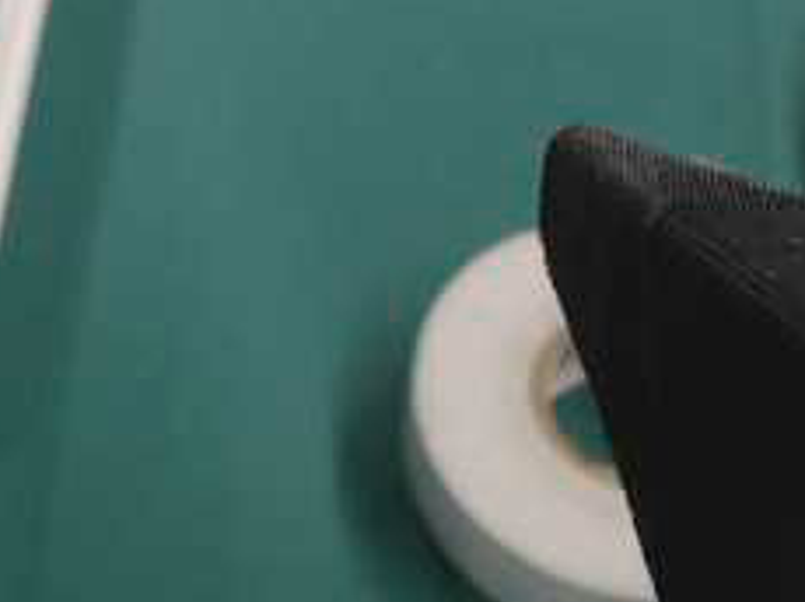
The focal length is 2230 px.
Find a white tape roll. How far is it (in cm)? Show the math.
Location: (533, 519)
Edge pixels: (416, 501), (572, 448)
Size in the image = sqrt((572 - 416)^2 + (501 - 448)^2) = 165 px
Real size: about 2.7 cm
Depth = focal length * real size / size in the image = 2230 * 2.7 / 165 = 36.5 cm
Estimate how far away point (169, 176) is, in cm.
42.8
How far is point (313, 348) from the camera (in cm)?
40.4
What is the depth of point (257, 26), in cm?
45.3
